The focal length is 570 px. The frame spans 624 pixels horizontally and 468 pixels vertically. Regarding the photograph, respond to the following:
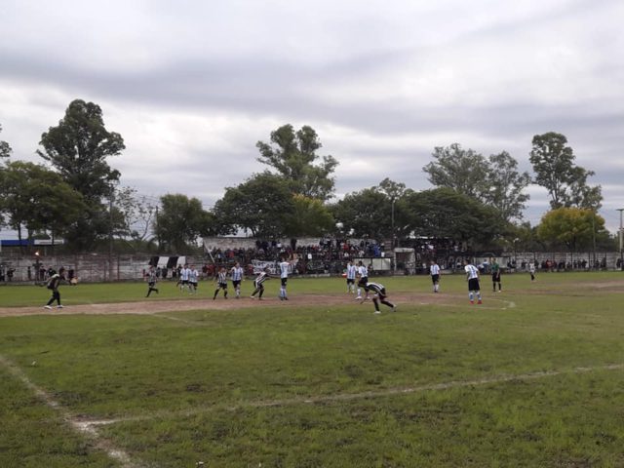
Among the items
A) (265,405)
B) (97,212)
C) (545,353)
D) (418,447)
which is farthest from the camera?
(97,212)

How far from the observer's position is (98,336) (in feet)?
47.1

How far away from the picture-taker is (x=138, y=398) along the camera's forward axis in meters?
8.31

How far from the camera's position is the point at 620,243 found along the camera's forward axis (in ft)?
250

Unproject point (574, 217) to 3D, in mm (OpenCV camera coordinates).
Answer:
(35780, -2191, 78000)

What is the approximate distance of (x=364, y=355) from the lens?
37.9 feet

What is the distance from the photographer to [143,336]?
14.4 m

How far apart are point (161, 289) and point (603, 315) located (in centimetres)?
2861

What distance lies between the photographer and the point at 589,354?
37.5 ft

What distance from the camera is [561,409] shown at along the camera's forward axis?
7586 millimetres

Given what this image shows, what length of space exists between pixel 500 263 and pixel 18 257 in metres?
52.9

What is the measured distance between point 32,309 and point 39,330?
798 cm

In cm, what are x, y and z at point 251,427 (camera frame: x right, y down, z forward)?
(-74, 235, 696)

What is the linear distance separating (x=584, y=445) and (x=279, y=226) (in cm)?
6148

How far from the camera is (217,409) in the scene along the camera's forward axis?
772cm

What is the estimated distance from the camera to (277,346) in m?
12.7

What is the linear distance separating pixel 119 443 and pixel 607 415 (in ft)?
19.7

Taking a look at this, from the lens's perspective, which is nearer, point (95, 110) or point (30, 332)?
point (30, 332)

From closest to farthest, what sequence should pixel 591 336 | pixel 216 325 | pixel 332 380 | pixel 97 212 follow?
pixel 332 380, pixel 591 336, pixel 216 325, pixel 97 212

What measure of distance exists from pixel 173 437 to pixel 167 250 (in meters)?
57.2

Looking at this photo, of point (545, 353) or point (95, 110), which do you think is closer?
point (545, 353)

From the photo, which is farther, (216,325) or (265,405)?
(216,325)

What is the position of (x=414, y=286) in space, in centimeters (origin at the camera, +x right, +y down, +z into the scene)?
(702, 356, 3909)
